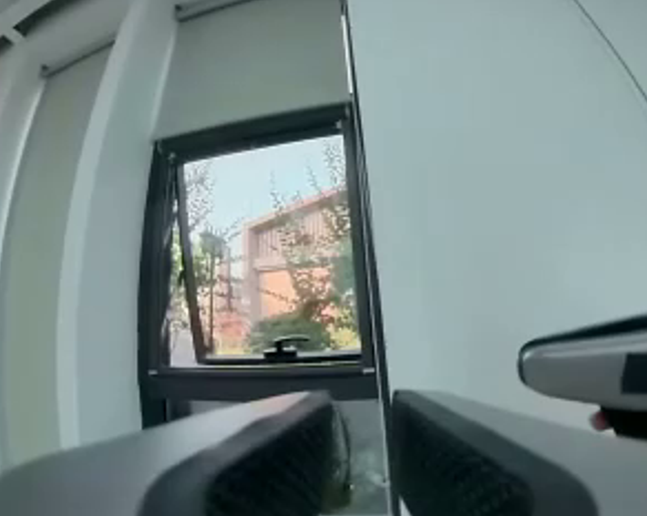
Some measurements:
Give me the depth of the blind at column 251, row 63.
1: 162 cm
2: 108 cm
2: 108 cm
what depth is the spot at pixel column 433, row 514 at
1: 9 cm
2: 5 cm
1: 9 cm
At what distance from the camera does the spot at pixel column 151, row 80 appear?
1: 62 cm
2: 110 cm
2: 110 cm
Find the depth of the spot at pixel column 473, row 122.
1: 127 cm
2: 65 cm
2: 65 cm
Estimate depth: the spot at pixel column 628, row 107.
1: 58 cm
2: 113 cm
1: 58 cm
